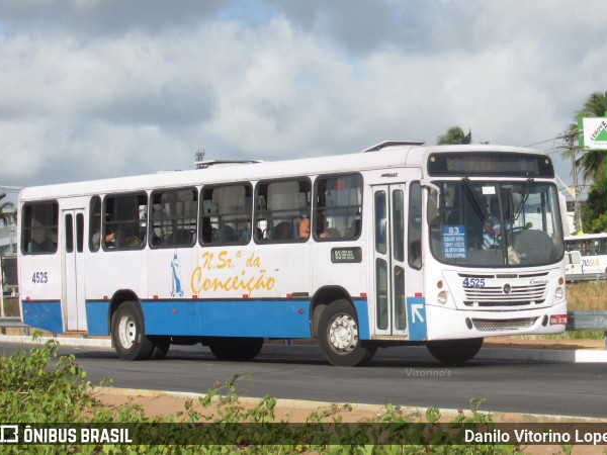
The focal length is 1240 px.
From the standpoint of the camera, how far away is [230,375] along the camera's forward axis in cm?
1791

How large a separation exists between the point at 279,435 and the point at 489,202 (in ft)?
30.8

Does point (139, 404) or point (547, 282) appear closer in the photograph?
point (139, 404)

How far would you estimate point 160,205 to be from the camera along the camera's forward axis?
2217cm

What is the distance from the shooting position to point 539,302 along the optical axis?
18065 mm

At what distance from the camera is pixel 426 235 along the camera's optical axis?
17642 mm

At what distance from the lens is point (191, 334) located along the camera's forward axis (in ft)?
69.4

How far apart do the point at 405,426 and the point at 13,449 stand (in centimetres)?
337

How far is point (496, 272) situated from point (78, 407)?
299 inches

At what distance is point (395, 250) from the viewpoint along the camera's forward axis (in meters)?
18.1

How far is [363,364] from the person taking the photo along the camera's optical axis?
1872 centimetres

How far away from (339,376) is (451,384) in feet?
7.41

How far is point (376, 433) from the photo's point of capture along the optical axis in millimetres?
8508

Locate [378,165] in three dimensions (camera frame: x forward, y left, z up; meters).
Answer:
(18.36, -1.12, 0.92)

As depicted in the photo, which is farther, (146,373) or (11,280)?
(11,280)

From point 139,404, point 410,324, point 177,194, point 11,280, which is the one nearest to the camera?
point 139,404

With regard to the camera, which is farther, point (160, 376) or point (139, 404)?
point (160, 376)

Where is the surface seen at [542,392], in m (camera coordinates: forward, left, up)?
(13.53, -2.61, -1.80)

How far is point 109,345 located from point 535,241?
46.9 feet

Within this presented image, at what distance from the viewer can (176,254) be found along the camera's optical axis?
21.7 meters

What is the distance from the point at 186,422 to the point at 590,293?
1540 inches

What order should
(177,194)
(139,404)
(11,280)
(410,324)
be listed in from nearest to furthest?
1. (139,404)
2. (410,324)
3. (177,194)
4. (11,280)

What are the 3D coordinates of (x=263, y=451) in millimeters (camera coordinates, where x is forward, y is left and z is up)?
(8797, 283, -1590)
